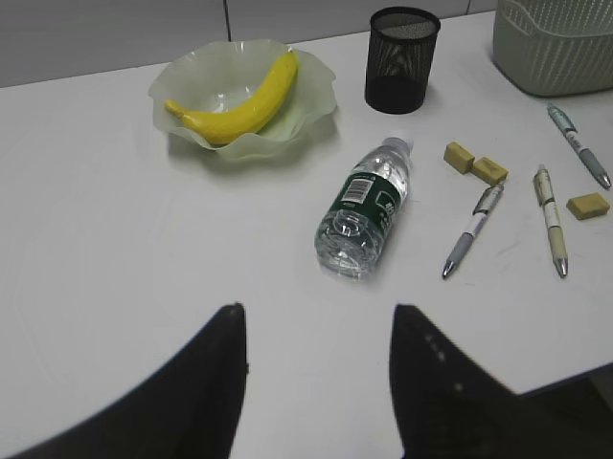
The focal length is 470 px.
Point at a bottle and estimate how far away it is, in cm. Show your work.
Location: (354, 229)
Endpoints: (341, 190), (396, 214)
Size in pixels = √((396 - 341)² + (214 - 190)²) = 60 px
True size ≈ 5.4 cm
Distance = focal length × true size / size in pixels = 470 × 5.4 / 60 = 42.3 cm
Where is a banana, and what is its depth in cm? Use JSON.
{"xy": [220, 128], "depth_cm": 52.1}
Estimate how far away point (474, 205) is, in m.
0.480
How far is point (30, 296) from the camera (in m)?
0.410
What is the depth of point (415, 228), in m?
0.459
